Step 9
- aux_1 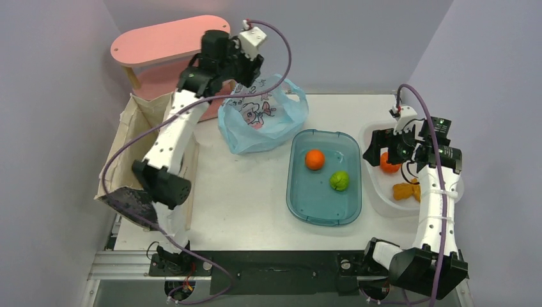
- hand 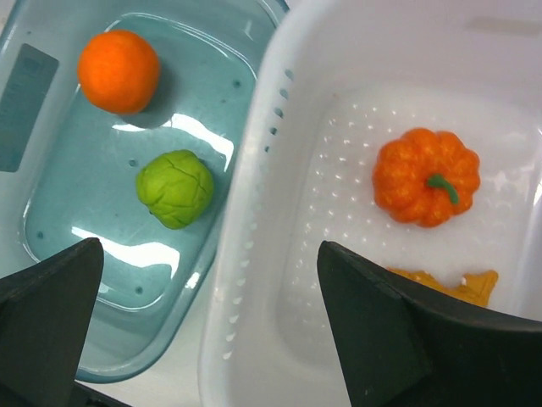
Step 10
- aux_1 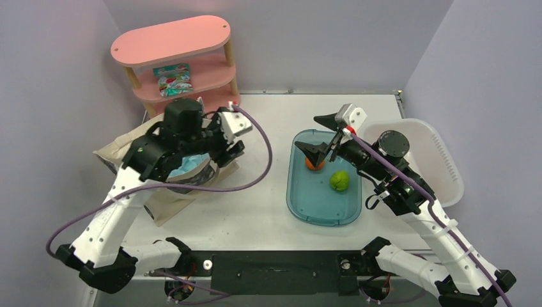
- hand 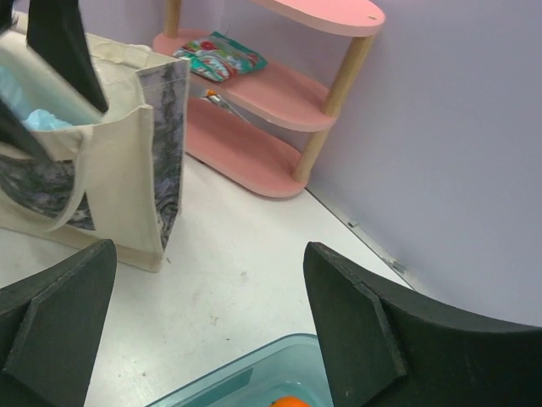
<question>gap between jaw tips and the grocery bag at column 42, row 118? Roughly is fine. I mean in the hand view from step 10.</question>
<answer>approximately 44 cm</answer>
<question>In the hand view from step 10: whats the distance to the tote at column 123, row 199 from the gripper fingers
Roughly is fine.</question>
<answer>approximately 36 cm</answer>
